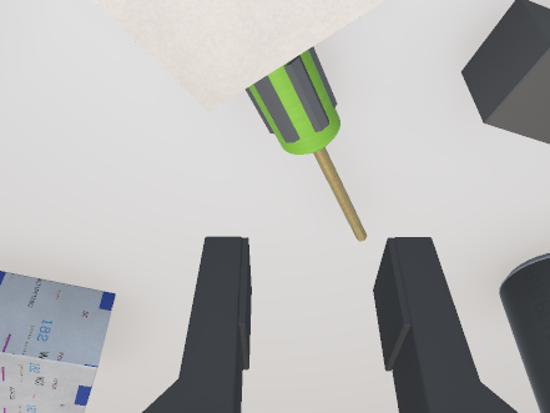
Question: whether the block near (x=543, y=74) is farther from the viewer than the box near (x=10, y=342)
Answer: no

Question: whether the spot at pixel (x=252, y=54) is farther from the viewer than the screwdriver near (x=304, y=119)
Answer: no

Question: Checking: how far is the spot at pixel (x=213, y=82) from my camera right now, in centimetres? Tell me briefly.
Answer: The z-distance from the camera to the spot at pixel (x=213, y=82) is 10.7 cm.

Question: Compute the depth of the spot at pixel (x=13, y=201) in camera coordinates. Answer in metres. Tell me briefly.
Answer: Looking through the camera, the spot at pixel (x=13, y=201) is about 0.215 m away.

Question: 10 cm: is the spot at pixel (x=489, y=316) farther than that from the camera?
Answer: yes

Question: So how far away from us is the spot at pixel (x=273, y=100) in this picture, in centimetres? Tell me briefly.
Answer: The distance from the camera to the spot at pixel (x=273, y=100) is 14.7 cm.

